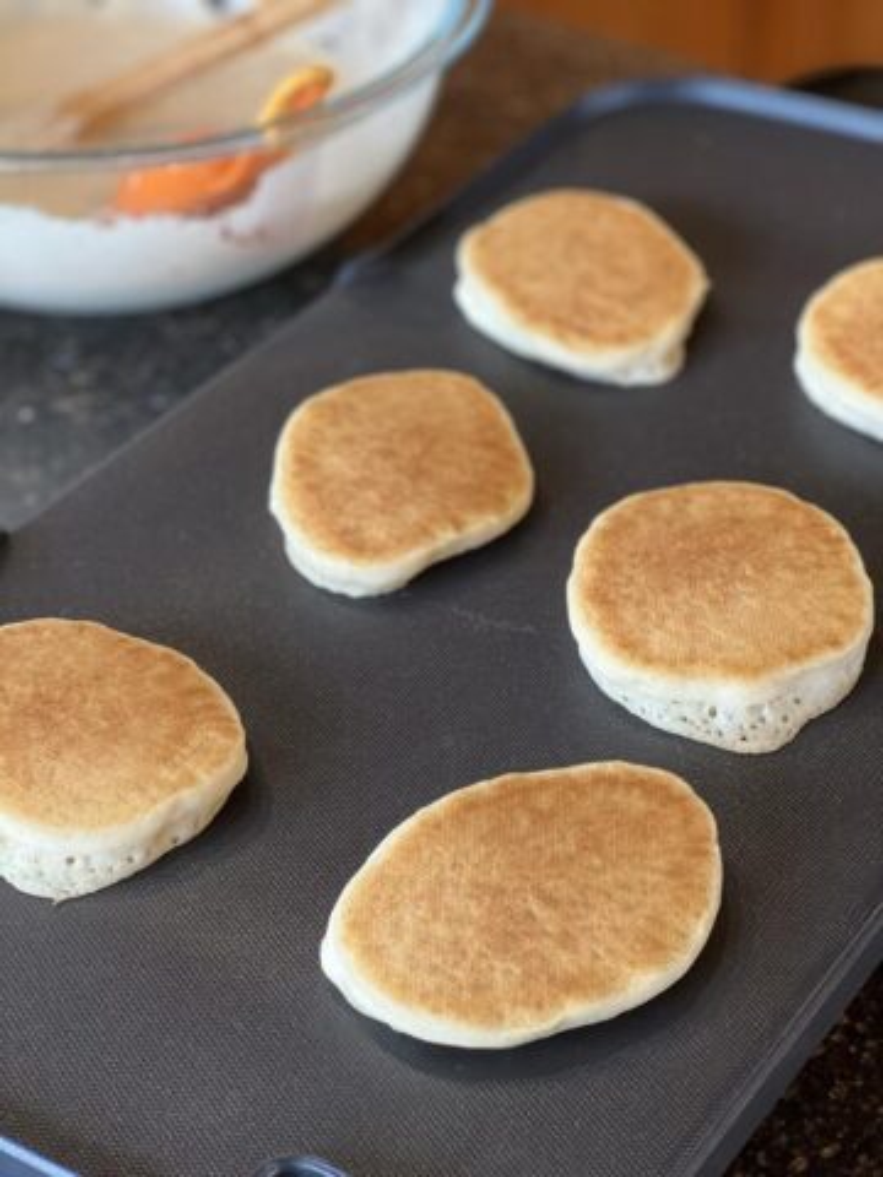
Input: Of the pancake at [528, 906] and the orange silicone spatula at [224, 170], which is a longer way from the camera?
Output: The orange silicone spatula.
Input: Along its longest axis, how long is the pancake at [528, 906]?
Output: About 11.7 cm.
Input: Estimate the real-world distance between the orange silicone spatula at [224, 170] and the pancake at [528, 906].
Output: About 34.4 cm.
